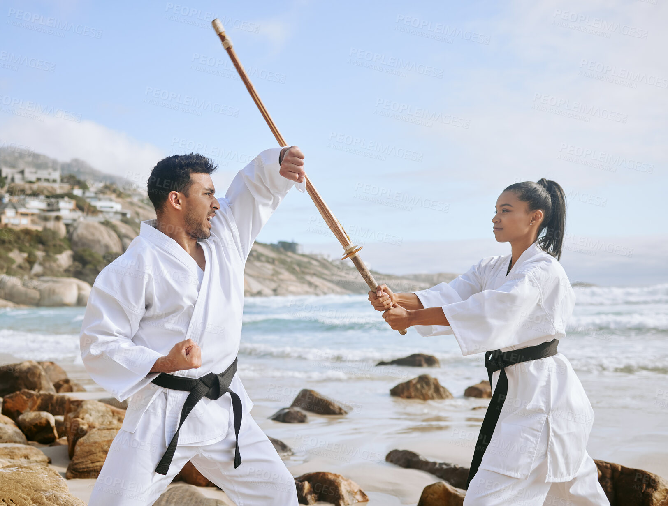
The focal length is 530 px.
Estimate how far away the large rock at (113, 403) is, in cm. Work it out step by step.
Edges: (97, 400), (128, 404)
Physical size ≈ 33.4 cm
Size in pixels = √((128 − 97)² + (404 − 400)²) = 31 px
Distance = focal length × physical size ÷ size in pixels = 530 × 33.4 ÷ 31 = 571.0 cm
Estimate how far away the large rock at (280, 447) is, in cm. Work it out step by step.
Edges: (267, 435), (293, 453)
Physical size ≈ 26.2 cm
Size in pixels = √((293 − 267)² + (453 − 435)²) = 32 px
Distance = focal length × physical size ÷ size in pixels = 530 × 26.2 ÷ 32 = 433.9 cm
